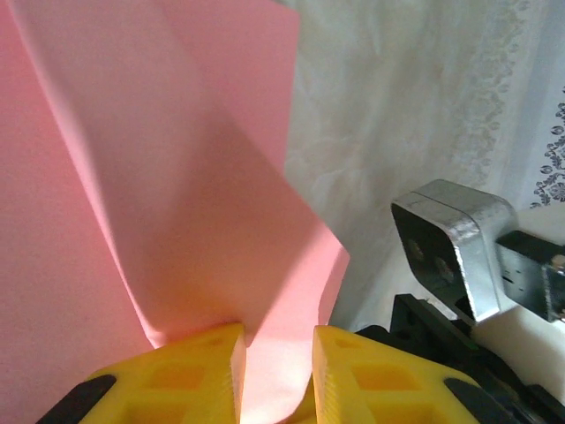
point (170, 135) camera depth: 7.5 cm
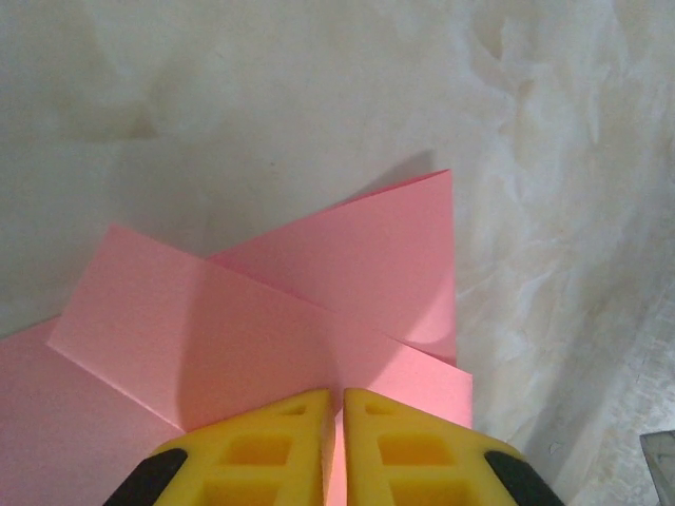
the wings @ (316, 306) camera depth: 8.3 cm
